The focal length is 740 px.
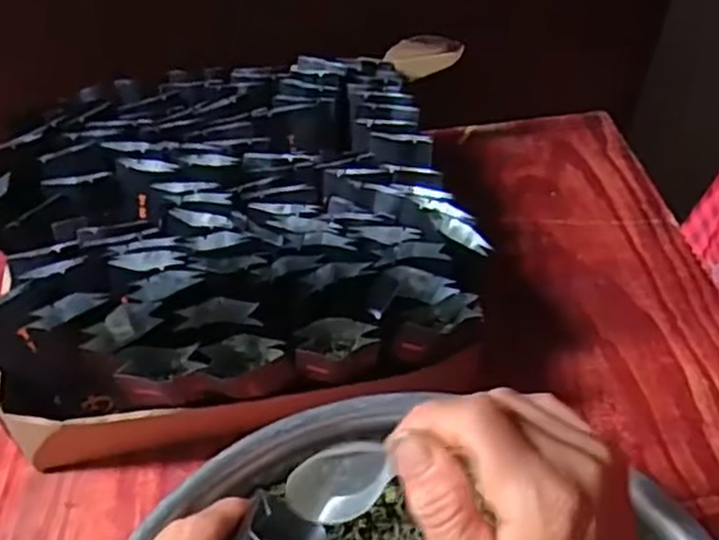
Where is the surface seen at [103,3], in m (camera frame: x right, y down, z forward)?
(-0.258, -0.270, 0.761)

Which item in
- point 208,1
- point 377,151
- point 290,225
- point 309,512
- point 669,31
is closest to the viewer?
point 309,512

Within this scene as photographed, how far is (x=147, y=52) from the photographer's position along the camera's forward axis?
0.802 metres

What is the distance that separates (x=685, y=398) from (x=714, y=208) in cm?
16.5

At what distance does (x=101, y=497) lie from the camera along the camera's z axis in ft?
1.681

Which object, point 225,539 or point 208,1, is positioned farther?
point 208,1

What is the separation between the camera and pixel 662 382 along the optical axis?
55.7cm

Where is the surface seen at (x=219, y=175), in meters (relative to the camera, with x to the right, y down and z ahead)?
(-0.105, -0.071, 0.562)

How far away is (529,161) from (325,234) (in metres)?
0.304

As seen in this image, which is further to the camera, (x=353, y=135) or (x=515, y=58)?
(x=515, y=58)

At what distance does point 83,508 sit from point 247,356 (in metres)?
0.168

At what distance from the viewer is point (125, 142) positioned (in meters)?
0.577

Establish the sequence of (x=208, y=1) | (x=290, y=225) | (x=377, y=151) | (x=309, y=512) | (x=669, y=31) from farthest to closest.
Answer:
(x=208, y=1), (x=669, y=31), (x=377, y=151), (x=290, y=225), (x=309, y=512)

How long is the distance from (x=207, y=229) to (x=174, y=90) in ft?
0.569

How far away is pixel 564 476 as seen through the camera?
25.2cm

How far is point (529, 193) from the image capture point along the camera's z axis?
2.288 ft

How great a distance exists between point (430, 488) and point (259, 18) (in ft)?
2.219

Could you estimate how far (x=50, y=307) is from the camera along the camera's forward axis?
0.462 m

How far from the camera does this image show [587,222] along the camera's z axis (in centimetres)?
66.1

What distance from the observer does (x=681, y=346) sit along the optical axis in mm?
579

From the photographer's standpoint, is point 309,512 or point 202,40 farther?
point 202,40

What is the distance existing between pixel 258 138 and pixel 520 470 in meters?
0.406

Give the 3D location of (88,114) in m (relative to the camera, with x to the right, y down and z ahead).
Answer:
(-0.219, -0.126, 0.610)
